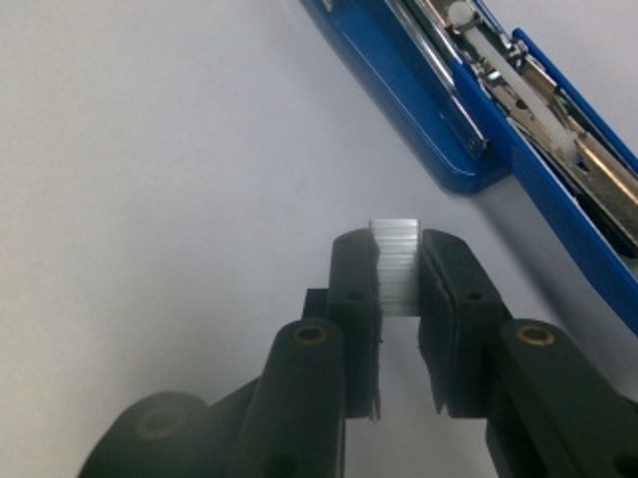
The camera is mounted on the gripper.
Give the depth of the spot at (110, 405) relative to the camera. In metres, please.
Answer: It's 0.138m away.
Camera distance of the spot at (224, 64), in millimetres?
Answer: I'd estimate 172mm.
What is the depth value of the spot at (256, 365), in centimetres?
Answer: About 13.6cm from the camera.
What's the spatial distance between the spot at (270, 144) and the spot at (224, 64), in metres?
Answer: My estimate is 0.041m.
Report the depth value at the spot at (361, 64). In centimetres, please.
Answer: That's 15.7cm.
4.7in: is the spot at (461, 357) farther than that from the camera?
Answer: No
